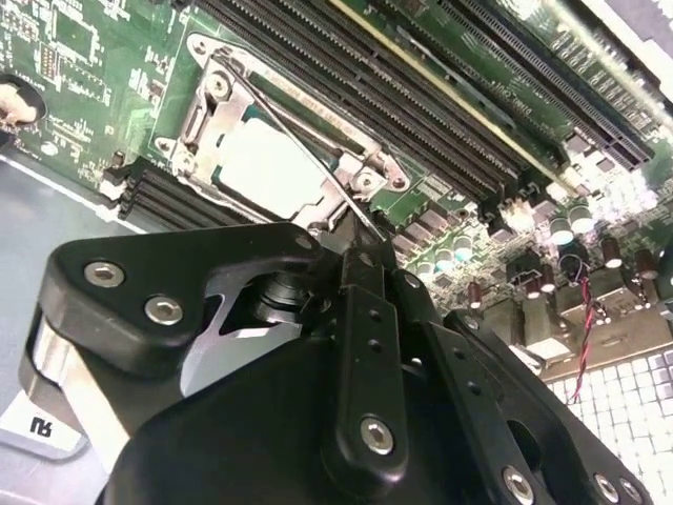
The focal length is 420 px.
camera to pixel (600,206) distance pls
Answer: 16.5cm
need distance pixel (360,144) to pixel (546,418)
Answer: 11.7cm
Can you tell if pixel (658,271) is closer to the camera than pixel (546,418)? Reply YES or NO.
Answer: NO
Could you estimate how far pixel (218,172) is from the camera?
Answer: 18.9cm
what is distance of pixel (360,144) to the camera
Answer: 16.8cm
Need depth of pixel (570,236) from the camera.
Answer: 16.9cm
